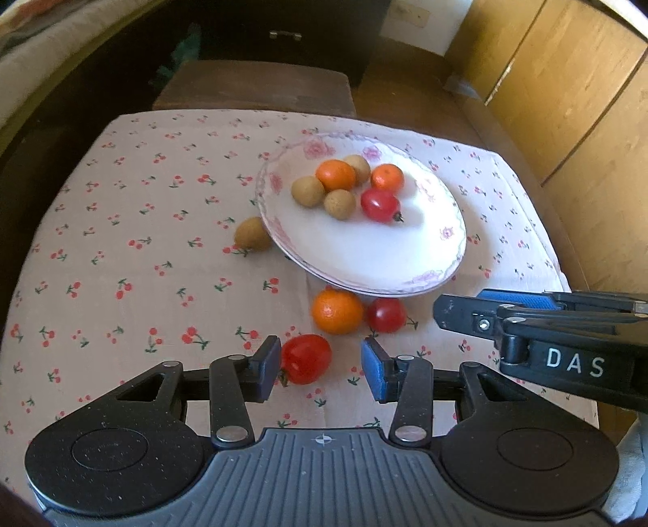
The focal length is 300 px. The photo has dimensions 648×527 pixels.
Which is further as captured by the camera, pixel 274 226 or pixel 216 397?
pixel 274 226

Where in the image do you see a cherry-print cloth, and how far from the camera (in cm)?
(141, 243), 21.0 cm

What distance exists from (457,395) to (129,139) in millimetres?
377

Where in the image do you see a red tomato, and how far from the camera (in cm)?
[379, 205], 25.0 cm

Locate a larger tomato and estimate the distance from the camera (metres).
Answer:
(305, 358), 0.168 metres

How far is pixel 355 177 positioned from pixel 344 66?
78.7 centimetres

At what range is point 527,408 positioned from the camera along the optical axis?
6.1cm

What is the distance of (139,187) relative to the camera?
0.782 ft

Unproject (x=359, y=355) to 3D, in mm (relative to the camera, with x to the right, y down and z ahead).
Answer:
(26, 57, 209)

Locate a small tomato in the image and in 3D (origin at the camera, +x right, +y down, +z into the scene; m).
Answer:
(386, 314), at (0.044, 0.028, 0.208)

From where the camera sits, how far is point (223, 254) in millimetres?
224

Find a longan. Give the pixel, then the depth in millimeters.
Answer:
[253, 234], 216 millimeters

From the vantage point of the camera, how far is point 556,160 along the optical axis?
0.612 meters

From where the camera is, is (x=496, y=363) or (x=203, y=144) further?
(x=203, y=144)

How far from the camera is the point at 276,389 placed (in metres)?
0.185

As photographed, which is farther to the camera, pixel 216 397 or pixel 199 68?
pixel 199 68

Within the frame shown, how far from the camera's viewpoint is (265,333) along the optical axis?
0.202m

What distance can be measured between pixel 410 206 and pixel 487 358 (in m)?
0.160

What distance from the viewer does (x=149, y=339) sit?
0.177m

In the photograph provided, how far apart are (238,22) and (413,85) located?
2.418 feet

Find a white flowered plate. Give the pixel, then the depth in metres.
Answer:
(389, 267), 0.244 metres

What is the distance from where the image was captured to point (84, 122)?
0.270m

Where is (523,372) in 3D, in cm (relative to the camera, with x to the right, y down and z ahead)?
(6.8, 3.3, 8.3)
